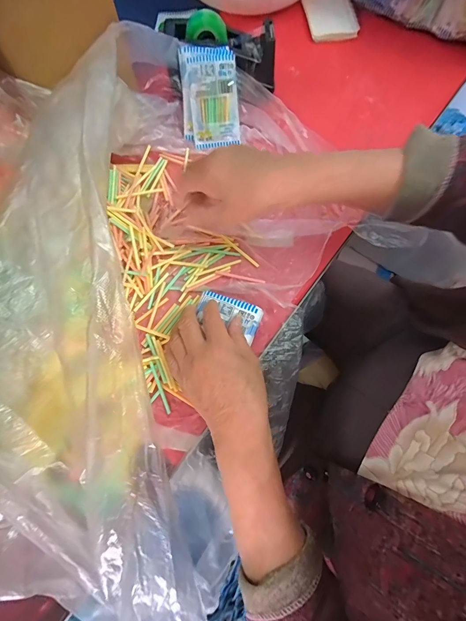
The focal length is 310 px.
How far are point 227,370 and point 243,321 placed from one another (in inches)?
3.34

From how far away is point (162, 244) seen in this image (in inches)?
15.15

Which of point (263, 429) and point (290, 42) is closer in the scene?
point (263, 429)

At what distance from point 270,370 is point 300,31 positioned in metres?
0.58

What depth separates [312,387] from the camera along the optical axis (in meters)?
0.52

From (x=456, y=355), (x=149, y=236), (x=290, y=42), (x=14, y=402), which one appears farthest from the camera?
(x=290, y=42)

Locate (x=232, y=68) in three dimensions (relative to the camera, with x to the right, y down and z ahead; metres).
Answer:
(-0.001, -0.321, 0.405)

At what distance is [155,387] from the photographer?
341 millimetres

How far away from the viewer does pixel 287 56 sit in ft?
1.64

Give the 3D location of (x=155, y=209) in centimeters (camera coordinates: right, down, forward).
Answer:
(-10.6, -13.8, 41.5)

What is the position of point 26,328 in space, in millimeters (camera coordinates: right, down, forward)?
(-157, 14, 232)

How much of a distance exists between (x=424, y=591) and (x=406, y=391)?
0.17 metres

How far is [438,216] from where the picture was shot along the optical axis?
0.981ft

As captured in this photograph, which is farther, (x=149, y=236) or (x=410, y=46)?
(x=410, y=46)

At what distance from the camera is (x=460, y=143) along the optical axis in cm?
26.2

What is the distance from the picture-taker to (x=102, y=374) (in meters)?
0.20

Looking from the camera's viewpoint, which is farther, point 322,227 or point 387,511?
point 322,227

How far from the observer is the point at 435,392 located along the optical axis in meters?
0.26

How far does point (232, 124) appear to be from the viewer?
434mm

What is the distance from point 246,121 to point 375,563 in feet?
1.67

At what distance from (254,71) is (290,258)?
10.85 inches

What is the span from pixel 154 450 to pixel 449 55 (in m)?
0.74

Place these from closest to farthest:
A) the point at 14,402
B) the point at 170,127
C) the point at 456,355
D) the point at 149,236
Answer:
the point at 14,402 < the point at 456,355 < the point at 149,236 < the point at 170,127
